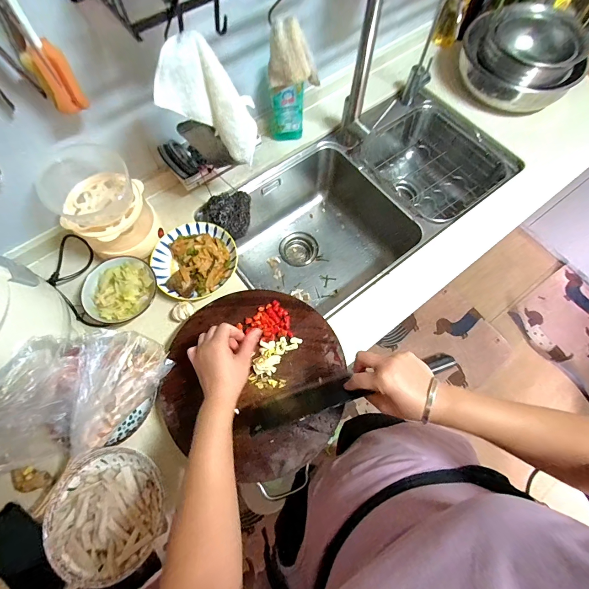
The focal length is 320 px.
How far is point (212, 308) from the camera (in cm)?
59.7

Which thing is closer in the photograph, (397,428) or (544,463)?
(544,463)

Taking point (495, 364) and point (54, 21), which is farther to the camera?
point (495, 364)

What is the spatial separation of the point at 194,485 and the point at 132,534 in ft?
0.719

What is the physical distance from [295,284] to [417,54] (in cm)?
71.5

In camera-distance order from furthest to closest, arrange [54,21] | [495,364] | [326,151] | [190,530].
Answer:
[495,364] > [326,151] > [54,21] > [190,530]

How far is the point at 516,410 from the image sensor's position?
15.49 inches

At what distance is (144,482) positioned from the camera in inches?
20.12

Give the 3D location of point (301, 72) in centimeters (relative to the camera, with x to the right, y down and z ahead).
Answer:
(1.1, -37.6, 53.6)

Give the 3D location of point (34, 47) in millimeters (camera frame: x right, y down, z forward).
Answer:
(-335, -318, 410)

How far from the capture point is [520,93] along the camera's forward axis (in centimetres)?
80.8

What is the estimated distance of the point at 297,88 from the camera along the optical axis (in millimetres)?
688

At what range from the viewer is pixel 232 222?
0.716 meters

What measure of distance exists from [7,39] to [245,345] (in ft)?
1.665

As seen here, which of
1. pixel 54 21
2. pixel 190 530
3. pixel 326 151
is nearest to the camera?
pixel 190 530

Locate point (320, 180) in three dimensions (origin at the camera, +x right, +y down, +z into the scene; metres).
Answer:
(0.074, -0.326, 0.907)

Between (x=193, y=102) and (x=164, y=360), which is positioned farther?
(x=164, y=360)

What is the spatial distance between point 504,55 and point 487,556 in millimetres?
1028

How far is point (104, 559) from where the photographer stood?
0.474m

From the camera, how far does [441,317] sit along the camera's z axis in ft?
4.702

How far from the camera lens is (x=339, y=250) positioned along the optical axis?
0.942 metres

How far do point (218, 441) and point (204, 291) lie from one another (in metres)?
0.315

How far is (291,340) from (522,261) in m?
1.459
